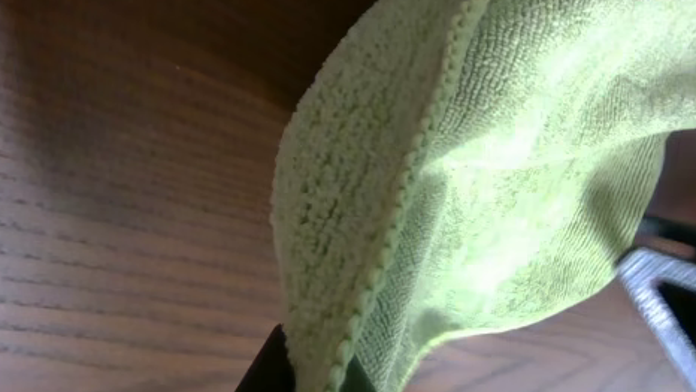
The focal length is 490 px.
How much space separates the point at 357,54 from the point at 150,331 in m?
0.109

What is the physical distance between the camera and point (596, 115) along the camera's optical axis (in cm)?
22.7

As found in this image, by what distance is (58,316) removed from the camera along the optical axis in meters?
0.131

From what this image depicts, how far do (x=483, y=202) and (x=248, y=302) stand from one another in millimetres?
108

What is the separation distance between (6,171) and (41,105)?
0.018m

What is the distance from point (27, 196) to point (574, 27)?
0.182 meters

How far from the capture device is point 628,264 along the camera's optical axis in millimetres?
247

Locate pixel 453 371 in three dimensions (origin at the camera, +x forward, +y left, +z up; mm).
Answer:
(283, -58, -99)

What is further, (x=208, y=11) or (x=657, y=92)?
(x=657, y=92)

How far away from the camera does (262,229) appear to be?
0.514 ft

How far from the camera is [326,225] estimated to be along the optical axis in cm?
8.5

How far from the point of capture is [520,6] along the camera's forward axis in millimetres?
159

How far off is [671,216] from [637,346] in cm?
15.6

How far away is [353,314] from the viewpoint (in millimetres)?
72

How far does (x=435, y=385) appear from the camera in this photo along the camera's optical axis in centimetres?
27.9

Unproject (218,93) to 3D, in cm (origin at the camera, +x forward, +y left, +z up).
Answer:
(12.7, 3.5, 2.8)

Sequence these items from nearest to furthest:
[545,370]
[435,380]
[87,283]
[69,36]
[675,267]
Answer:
[69,36], [87,283], [675,267], [435,380], [545,370]

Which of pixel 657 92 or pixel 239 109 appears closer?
pixel 239 109

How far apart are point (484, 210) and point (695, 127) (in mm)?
156

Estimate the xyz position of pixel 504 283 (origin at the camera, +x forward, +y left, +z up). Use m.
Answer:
(0.252, -0.077, -0.043)

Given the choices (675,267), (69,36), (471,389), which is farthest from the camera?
(471,389)

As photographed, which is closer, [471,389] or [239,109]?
[239,109]

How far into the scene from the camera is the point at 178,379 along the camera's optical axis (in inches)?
6.61
